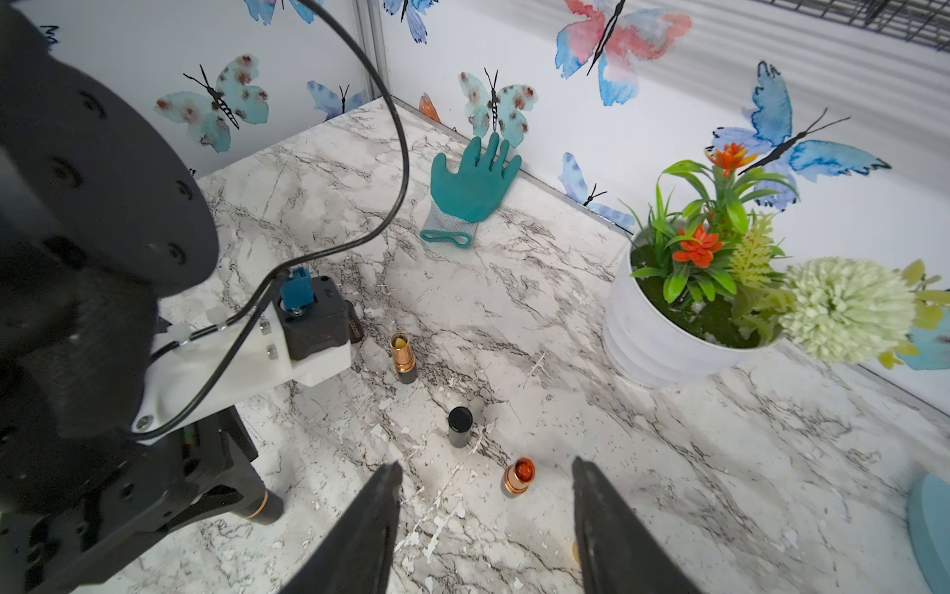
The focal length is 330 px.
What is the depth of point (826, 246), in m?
0.356
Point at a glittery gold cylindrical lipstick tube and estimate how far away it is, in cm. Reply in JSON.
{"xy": [403, 360], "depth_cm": 28.6}
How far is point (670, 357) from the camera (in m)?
0.267
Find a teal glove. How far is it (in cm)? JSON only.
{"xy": [470, 192], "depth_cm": 46.9}
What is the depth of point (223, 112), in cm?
50.7
